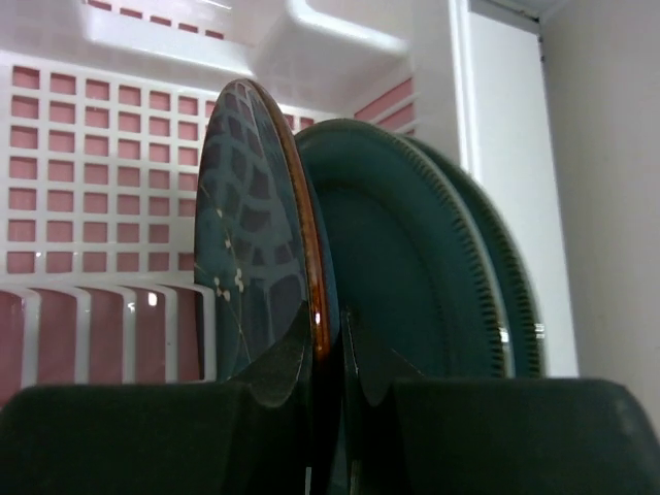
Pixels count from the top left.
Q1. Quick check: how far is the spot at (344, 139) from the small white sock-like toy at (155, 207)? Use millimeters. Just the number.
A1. Not in this picture

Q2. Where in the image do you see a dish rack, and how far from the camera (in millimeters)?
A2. (103, 165), 276 mm

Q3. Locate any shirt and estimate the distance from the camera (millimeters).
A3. No shirt in view

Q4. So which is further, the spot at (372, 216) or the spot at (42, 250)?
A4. spot at (42, 250)

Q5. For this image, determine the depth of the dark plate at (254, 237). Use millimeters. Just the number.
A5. 200

